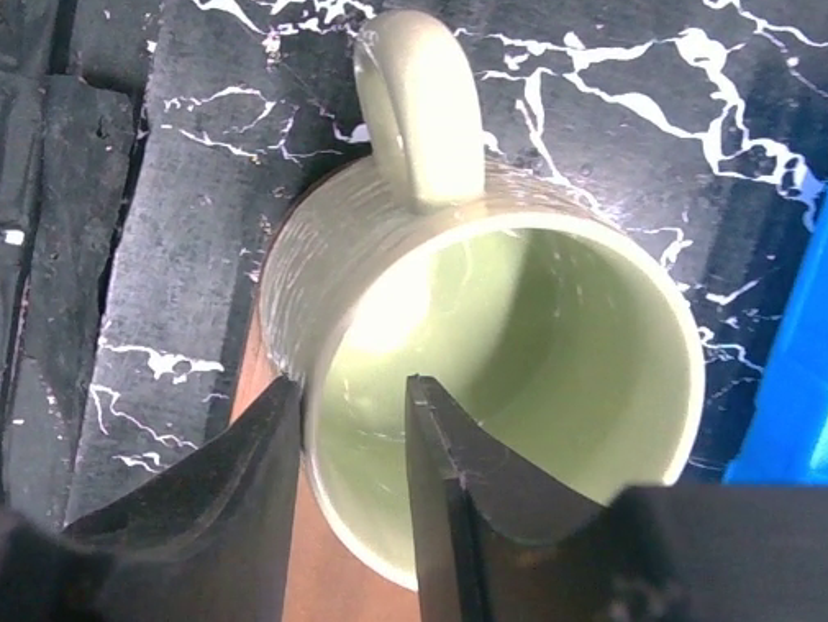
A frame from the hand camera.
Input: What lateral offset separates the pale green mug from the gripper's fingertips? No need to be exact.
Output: Measured sideways from the fingers, the position of the pale green mug is 0.03 m right.
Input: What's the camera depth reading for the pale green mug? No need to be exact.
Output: The pale green mug is at a depth of 0.22 m.
